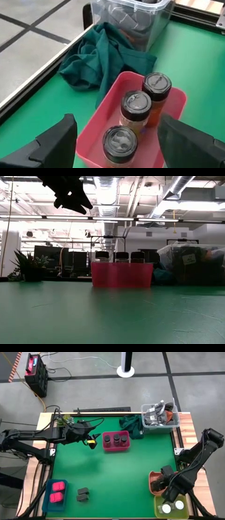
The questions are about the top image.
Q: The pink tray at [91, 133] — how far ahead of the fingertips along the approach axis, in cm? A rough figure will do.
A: 18
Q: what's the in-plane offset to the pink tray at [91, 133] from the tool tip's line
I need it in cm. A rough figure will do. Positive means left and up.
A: [2, -12]
